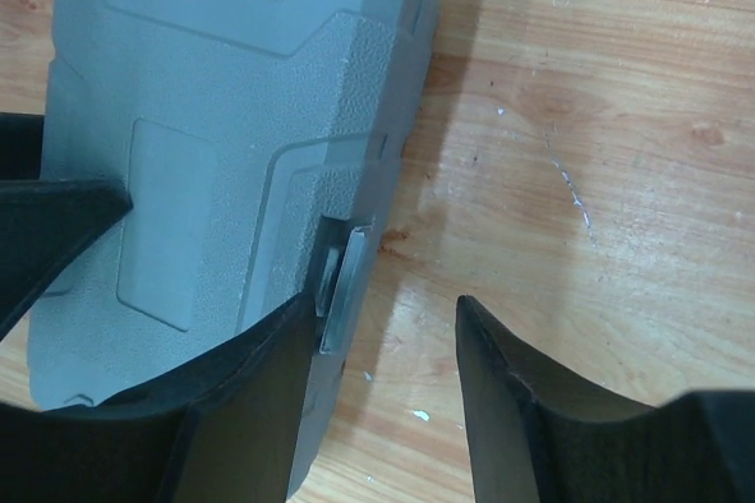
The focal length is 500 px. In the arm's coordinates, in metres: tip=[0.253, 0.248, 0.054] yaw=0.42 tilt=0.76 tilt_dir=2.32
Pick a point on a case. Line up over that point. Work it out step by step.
Case: pixel (231, 92)
Where the gripper would land: (420, 279)
Error right in the picture ≈ -0.044 m
Error up in the picture ≈ 0.063 m
Picture right, in the arm's axes = (cos(yaw), sin(yaw)) = (cos(0.42), sin(0.42)) = (0.913, 0.408)
Picture up, in the arm's axes = (-sin(yaw), cos(yaw)) = (-0.408, 0.913)
Move = error right × picture right + error up × picture up = -0.044 × (0.913, 0.408) + 0.063 × (-0.408, 0.913) = (-0.066, 0.040) m
Target = tip + move = (0.253, 0.248) + (-0.066, 0.040) = (0.187, 0.288) m
Distance to move = √((-0.066)² + 0.040²) = 0.077 m
Lined up before the move (within 0.02 m)? 0.077 ≥ 0.02, so no
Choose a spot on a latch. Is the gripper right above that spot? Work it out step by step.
Latch: pixel (341, 278)
Where the gripper would land: (420, 279)
Error right in the picture ≈ -0.015 m
Error up in the picture ≈ 0.008 m
Picture right, in the arm's axes = (cos(yaw), sin(yaw)) = (cos(0.42), sin(0.42)) = (0.913, 0.408)
Picture up, in the arm's axes = (-sin(yaw), cos(yaw)) = (-0.408, 0.913)
Move = error right × picture right + error up × picture up = -0.015 × (0.913, 0.408) + 0.008 × (-0.408, 0.913) = (-0.017, 0.001) m
Target = tip + move = (0.253, 0.248) + (-0.017, 0.001) = (0.236, 0.249) m
Distance to move = √((-0.017)² + 0.001²) = 0.017 m
Lined up (within 0.02 m)? 0.017 < 0.02, so yes
